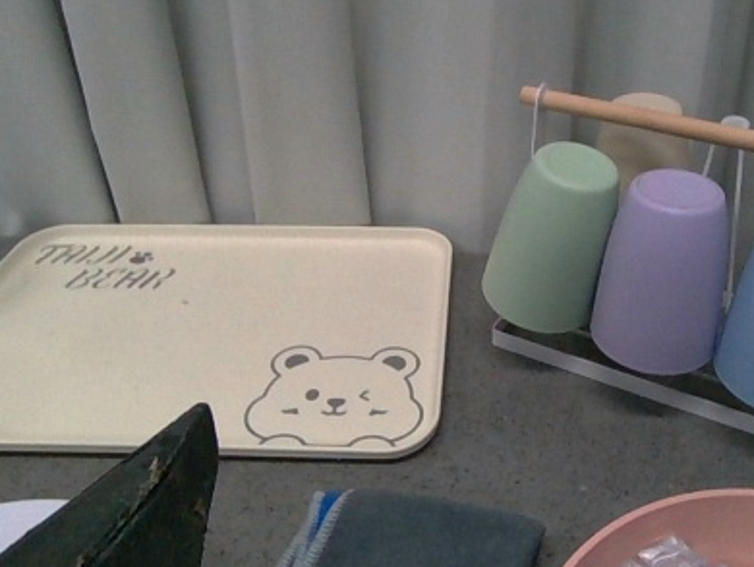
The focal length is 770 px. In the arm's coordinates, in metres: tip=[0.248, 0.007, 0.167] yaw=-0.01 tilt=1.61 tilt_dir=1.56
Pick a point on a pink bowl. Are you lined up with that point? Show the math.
Pink bowl: pixel (604, 566)
Where the gripper would land if lowered vertically: below the picture
Error right in the picture ≈ 0.046 m
Error up in the picture ≈ 0.135 m
Picture right, in the arm's axes = (cos(yaw), sin(yaw)) = (cos(-0.01), sin(-0.01)) = (1.000, -0.010)
Picture up, in the arm's axes = (-sin(yaw), cos(yaw)) = (0.010, 1.000)
Move = error right × picture right + error up × picture up = 0.046 × (1.000, -0.010) + 0.135 × (0.010, 1.000) = (0.047, 0.135) m
Target = tip + move = (0.248, 0.007) + (0.047, 0.135) = (0.295, 0.142) m
Distance to move = √(0.047² + 0.135²) = 0.143 m
Lined up (within 0.02 m)? 0.143 ≥ 0.02, so no
